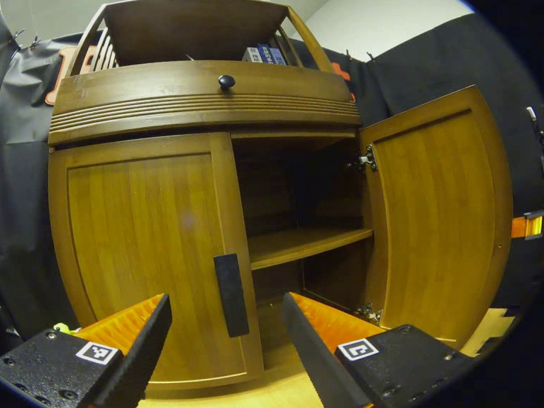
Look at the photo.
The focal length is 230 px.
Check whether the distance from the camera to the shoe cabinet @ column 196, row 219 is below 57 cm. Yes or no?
Yes.
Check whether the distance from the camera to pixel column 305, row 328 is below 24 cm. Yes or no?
Yes.
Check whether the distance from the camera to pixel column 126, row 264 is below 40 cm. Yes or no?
Yes.
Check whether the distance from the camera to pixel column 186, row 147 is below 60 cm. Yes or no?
Yes.
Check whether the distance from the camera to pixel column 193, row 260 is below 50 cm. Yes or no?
Yes.
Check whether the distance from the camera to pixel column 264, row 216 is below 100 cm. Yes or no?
Yes.
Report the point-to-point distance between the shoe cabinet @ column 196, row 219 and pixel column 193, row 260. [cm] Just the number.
5.9
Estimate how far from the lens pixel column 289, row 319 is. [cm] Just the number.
13.5
